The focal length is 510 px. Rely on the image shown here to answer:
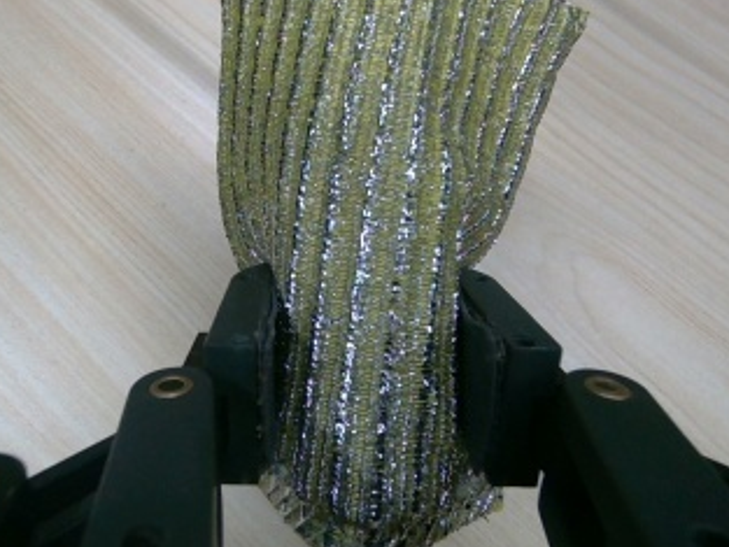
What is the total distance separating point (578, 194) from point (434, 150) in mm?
154

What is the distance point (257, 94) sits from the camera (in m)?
0.086

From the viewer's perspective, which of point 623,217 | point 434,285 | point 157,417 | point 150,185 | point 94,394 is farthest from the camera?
point 623,217

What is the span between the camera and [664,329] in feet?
0.653

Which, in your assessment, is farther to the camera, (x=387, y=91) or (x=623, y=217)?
(x=623, y=217)

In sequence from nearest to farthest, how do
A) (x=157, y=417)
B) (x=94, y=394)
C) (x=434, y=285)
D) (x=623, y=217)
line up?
1. (x=157, y=417)
2. (x=434, y=285)
3. (x=94, y=394)
4. (x=623, y=217)

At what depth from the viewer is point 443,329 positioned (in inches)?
3.31

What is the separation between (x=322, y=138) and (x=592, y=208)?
165mm

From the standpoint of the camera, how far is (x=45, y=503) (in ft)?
0.194

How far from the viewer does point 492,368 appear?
0.076 m

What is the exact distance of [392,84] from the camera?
3.01 inches

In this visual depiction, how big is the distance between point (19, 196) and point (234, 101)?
0.136 meters

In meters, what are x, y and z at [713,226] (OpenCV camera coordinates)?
(0.139, -0.019, 0.217)

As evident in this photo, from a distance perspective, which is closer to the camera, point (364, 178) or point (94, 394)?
point (364, 178)

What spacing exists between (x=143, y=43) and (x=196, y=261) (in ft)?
0.343

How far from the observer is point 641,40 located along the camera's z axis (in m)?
0.245

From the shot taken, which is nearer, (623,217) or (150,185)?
(150,185)

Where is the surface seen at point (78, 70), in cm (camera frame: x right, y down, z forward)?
(-12.0, -8.5, 20.0)

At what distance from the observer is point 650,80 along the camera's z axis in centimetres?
23.8

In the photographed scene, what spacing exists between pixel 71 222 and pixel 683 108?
0.853 feet

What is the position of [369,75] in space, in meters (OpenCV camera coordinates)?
(0.001, -0.030, 0.076)

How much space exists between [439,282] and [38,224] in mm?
163

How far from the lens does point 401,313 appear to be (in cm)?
8.1
